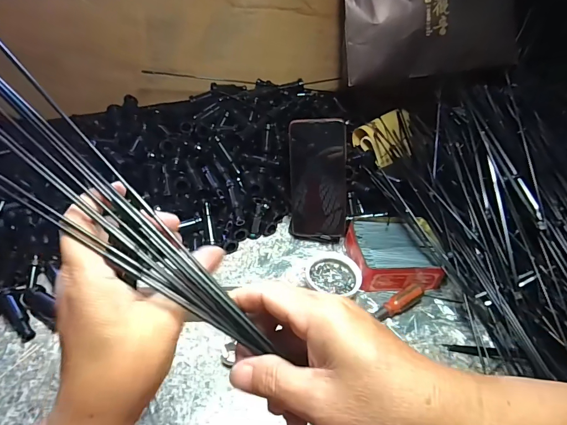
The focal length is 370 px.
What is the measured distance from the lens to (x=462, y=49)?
1.974 ft

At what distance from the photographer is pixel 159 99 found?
0.721 m

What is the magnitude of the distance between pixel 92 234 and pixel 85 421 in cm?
9.6

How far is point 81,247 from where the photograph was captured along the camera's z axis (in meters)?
0.201

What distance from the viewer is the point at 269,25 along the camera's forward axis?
2.162 feet

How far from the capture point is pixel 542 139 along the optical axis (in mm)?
505

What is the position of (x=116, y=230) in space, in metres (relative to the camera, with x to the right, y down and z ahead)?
(-0.098, 0.010, 0.215)

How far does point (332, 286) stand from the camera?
495 mm

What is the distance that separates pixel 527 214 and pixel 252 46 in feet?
1.706

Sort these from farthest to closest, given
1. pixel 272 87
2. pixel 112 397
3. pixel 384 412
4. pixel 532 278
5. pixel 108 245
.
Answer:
1. pixel 272 87
2. pixel 532 278
3. pixel 108 245
4. pixel 112 397
5. pixel 384 412

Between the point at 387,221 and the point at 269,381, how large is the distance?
0.403 meters

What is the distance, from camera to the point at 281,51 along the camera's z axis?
68.8 centimetres

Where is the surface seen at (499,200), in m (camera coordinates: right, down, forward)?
(0.285, -0.016, 0.488)

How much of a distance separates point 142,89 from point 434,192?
56.0 cm

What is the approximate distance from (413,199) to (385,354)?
0.449 metres

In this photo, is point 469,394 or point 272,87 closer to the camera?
point 469,394

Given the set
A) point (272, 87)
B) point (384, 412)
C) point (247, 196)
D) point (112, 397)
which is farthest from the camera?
point (272, 87)

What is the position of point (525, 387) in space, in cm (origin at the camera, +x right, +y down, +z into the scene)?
(11.1, 8.0, 16.9)

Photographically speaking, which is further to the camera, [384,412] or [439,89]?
[439,89]

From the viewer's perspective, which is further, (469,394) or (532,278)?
(532,278)

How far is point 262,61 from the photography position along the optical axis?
27.25 inches

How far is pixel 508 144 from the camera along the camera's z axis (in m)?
0.505

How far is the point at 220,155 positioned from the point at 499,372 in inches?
18.67
